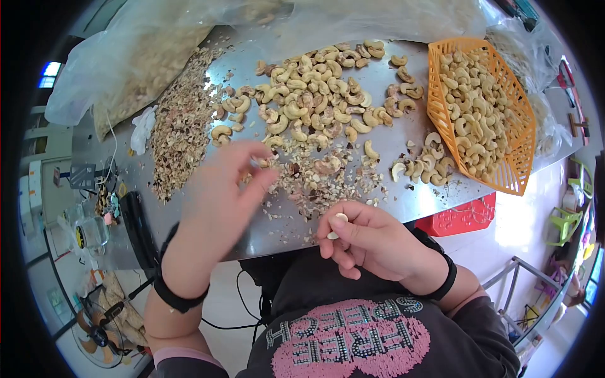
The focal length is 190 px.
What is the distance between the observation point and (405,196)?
0.236 m

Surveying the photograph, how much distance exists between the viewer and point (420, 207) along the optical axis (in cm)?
23.7

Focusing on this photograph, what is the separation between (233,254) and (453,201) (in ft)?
1.100

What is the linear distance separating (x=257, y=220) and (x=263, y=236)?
0.077 feet

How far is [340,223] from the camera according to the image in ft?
0.584

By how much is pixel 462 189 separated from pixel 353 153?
17.8 centimetres

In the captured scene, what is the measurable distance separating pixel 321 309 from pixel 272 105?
0.273 m

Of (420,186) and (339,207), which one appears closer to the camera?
(339,207)

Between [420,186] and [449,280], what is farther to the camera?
[420,186]

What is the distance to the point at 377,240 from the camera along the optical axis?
0.168m

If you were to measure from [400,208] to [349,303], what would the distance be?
0.142 metres

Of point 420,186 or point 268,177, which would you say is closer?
point 268,177

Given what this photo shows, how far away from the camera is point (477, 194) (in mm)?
227

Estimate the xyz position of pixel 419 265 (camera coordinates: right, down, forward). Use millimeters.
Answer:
(105, 65, 167)

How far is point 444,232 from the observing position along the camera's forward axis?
0.463 m

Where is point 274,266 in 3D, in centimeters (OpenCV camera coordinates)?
(-8.4, 14.1, 39.1)

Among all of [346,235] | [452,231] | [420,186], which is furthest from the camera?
[452,231]

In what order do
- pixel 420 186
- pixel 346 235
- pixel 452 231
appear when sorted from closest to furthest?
1. pixel 346 235
2. pixel 420 186
3. pixel 452 231

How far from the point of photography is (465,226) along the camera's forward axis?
1.481 ft

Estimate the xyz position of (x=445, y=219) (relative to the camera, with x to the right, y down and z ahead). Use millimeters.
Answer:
(368, 54, 451)

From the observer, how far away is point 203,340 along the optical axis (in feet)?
0.665

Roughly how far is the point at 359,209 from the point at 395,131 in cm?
11.9

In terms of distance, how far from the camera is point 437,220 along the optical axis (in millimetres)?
456
